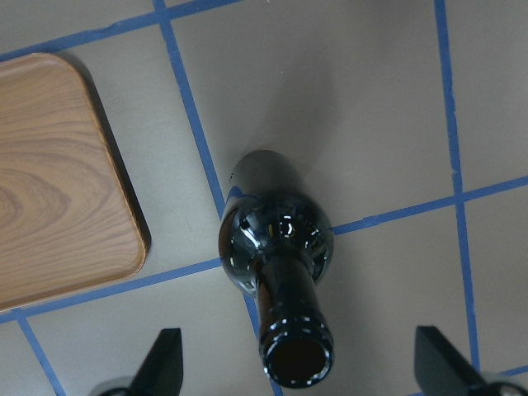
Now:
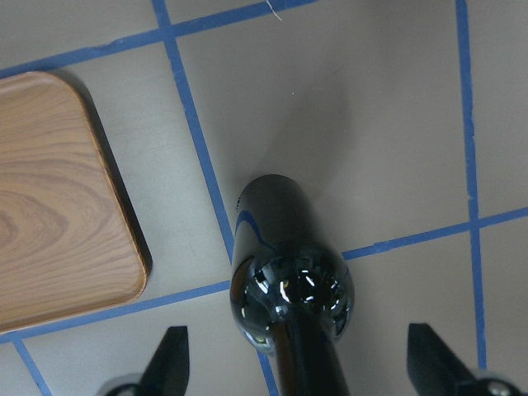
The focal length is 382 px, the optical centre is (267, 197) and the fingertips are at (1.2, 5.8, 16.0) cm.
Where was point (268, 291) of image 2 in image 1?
[253, 237]
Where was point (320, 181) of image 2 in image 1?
[309, 157]
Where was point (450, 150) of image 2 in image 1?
[433, 125]
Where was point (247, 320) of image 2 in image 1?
[236, 268]
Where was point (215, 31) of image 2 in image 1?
[207, 13]
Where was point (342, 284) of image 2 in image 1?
[323, 234]
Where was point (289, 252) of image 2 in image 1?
[272, 200]
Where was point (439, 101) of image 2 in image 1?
[420, 78]
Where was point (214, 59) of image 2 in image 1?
[206, 40]
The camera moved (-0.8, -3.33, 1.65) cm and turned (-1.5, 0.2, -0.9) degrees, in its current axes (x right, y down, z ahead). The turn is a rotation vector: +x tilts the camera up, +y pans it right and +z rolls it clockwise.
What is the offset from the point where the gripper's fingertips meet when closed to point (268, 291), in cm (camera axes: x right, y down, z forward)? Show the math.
Match in image 1: (253, 237)
Lens distortion: small
Without the rotation = (253, 237) rotated by (1.5, -0.2, 0.9) degrees = (251, 227)
Disparity in y = 227 − 291 = -64 px
Pixels from centre = 227 − 197 = 30 px
Depth = (focal length × move down − pixels from centre × move ahead) / disparity = (382 × (-3.33) − 30 × 1.65) / (-64) = (-1272.06 − 49.5) / (-64) = -1321.56 / (-64) = 20.6 cm
Right of the camera = (x − centre x) × depth / focal length = (268 − 267) × 20.6 / 382 = 0.1 cm
Down from the camera = (y − centre y) × depth / focal length = (291 − 197) × 20.6 / 382 = 5.1 cm
Offset = (right, down, depth) − fingertips = (0.1, 5.1, 20.6) − (1.2, 5.8, 16.0) = (-1.1, -0.7, 4.6) cm
Between the fingers? no
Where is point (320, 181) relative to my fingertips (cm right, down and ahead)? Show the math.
Match in image 1: (309, 157)
Lens distortion: small
Without the rotation = (309, 157) rotated by (1.5, -0.2, 0.9) degrees = (308, 148)
Disparity in y = 148 − 181 = -33 px
Pixels from centre = 148 − 197 = -49 px
Depth = (focal length × move down − pixels from centre × move ahead) / disparity = (382 × (-3.33) − (-49) × 1.65) / (-33) = (-1272.06 − (-80.85)) / (-33) = -1191.21 / (-33) = 36.1 cm
Right of the camera = (x − centre x) × depth / focal length = (320 − 267) × 36.1 / 382 = 5.0 cm
Down from the camera = (y − centre y) × depth / focal length = (181 − 197) × 36.1 / 382 = -1.5 cm
Offset = (right, down, depth) − fingertips = (5.0, -1.5, 36.1) − (1.2, 5.8, 16.0) = (3.8, -7.3, 20.1) cm
Between the fingers? no
